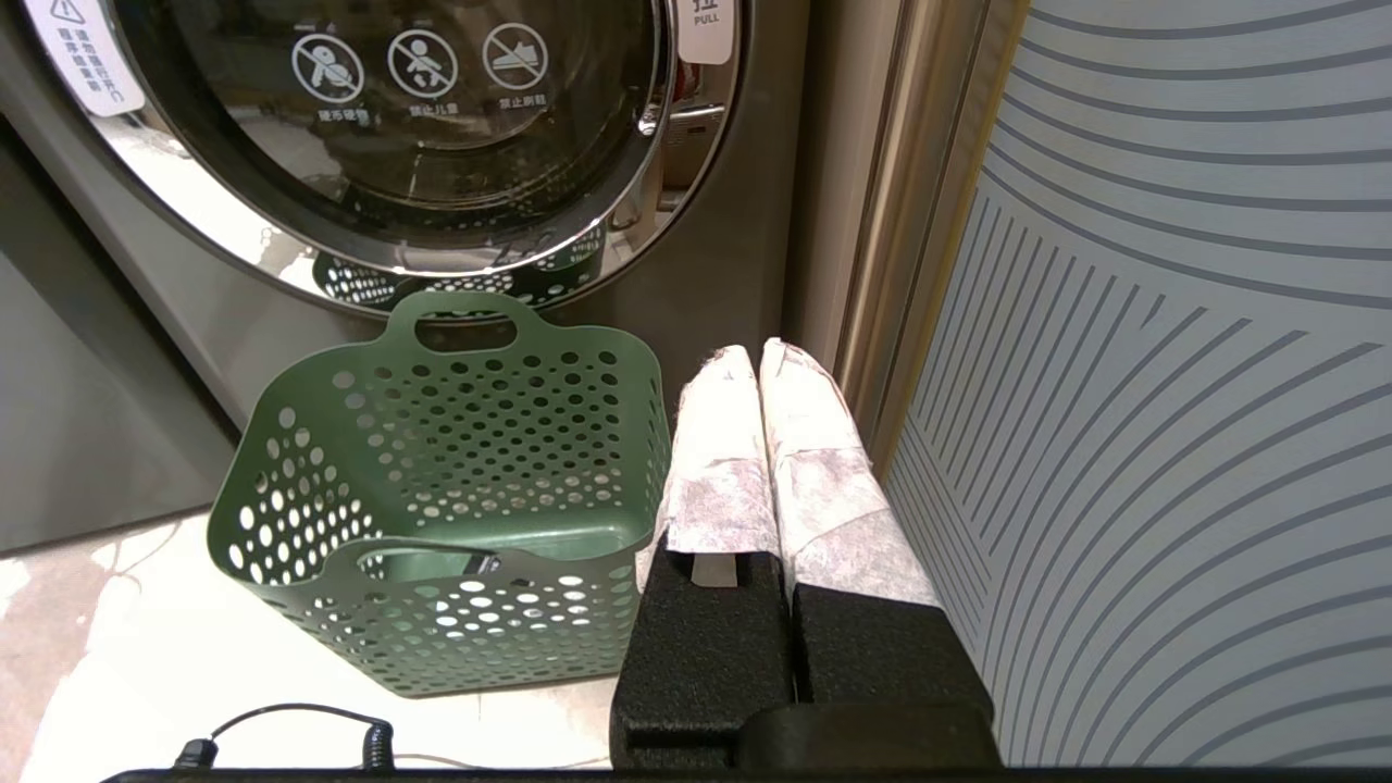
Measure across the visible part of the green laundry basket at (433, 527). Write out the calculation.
Physical span ≈ 40.3 cm
Opposite edges: (386, 686), (504, 296)
Span in the image = √((504 - 386)² + (686 - 296)²) = 407 px
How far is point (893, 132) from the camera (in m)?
0.370
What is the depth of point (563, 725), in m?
0.736
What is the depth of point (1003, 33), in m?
0.302
